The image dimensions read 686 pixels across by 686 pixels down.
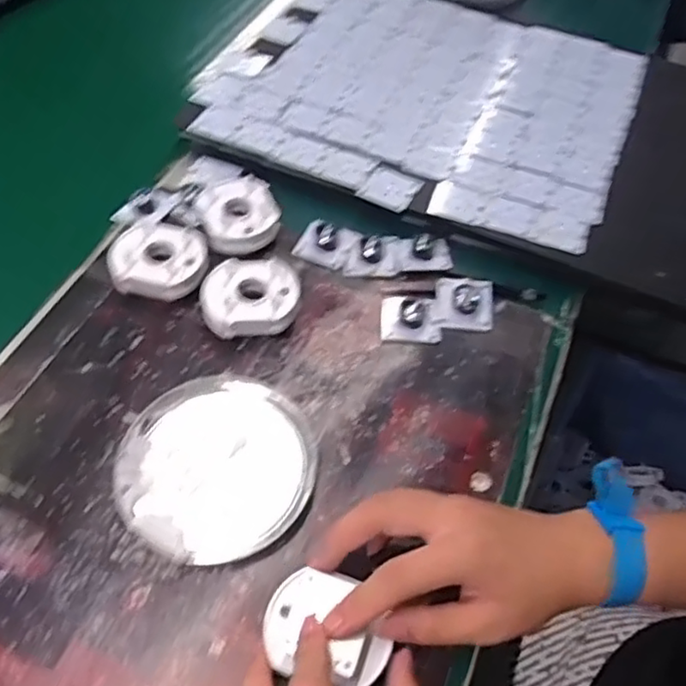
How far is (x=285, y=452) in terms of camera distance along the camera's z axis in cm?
45.6

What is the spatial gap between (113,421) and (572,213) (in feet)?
1.356

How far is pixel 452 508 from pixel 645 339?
982 mm

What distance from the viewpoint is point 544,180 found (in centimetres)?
59.8

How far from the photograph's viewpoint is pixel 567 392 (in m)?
1.105

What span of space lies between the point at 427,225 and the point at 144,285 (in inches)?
9.55

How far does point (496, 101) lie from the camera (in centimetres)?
66.0

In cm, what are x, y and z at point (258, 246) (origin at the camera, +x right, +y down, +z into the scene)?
(-7.2, -8.2, 55.5)

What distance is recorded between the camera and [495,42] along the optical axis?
73.0cm

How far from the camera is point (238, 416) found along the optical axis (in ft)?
1.536

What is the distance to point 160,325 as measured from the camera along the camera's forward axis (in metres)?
0.515

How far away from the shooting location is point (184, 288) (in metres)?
0.512

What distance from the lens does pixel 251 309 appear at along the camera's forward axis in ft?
1.612

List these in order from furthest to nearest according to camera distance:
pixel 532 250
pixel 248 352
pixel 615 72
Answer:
pixel 615 72, pixel 532 250, pixel 248 352

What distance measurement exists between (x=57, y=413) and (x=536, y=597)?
1.099 feet

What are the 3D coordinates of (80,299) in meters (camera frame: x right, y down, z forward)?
(-0.211, -0.035, 0.526)

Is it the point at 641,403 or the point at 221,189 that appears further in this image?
the point at 641,403

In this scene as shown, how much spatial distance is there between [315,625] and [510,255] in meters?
0.346

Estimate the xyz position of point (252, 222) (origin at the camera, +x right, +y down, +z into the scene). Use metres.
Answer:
(-0.075, -0.100, 0.546)

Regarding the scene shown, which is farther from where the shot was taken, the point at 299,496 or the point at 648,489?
the point at 648,489

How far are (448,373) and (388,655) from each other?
0.691 ft

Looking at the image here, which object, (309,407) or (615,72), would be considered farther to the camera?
(615,72)

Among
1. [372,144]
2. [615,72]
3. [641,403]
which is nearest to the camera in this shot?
[372,144]
